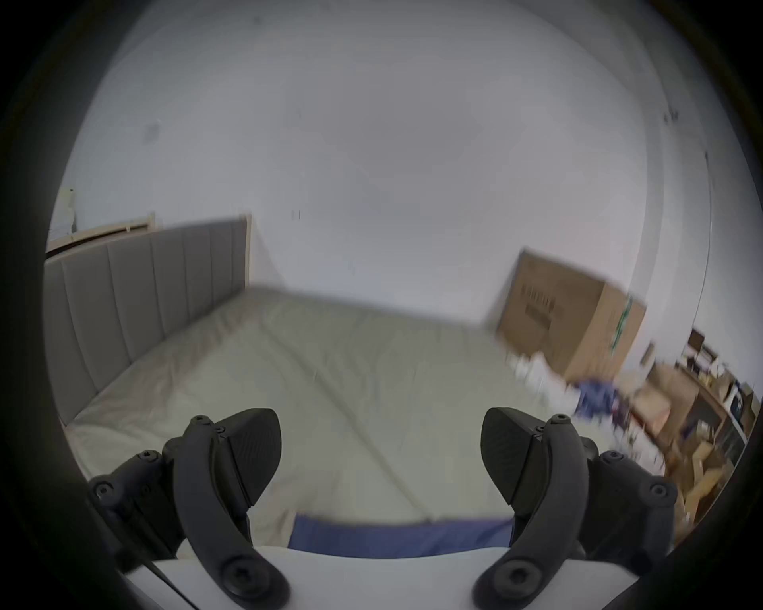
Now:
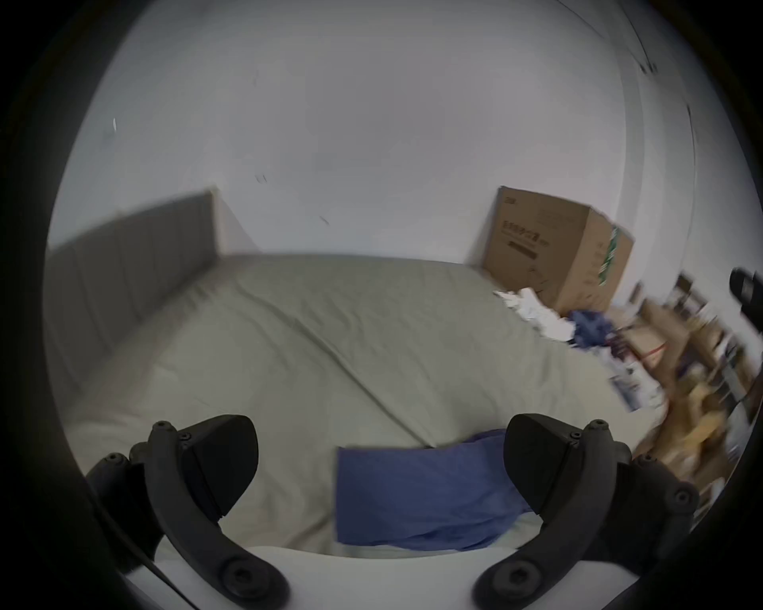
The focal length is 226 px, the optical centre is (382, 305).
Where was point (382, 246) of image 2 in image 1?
[403, 299]
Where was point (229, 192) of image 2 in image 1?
[265, 225]
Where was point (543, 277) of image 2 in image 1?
[554, 348]
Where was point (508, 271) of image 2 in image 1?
[522, 337]
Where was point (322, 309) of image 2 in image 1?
[341, 361]
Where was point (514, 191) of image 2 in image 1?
[534, 258]
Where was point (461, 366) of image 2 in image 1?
[464, 433]
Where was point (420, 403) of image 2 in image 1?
[422, 464]
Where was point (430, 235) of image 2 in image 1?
[451, 294]
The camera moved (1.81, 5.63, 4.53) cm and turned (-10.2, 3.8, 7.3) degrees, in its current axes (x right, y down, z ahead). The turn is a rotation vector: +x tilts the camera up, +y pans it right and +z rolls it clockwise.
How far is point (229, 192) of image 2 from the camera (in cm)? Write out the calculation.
Match in image 1: (265, 225)
Lens distortion: too large to triangulate
Depth by eye ≈ 85.9 cm
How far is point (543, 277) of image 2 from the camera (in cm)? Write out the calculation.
Match in image 1: (554, 348)
Lens distortion: too large to triangulate
Depth by eye ≈ 79.1 cm
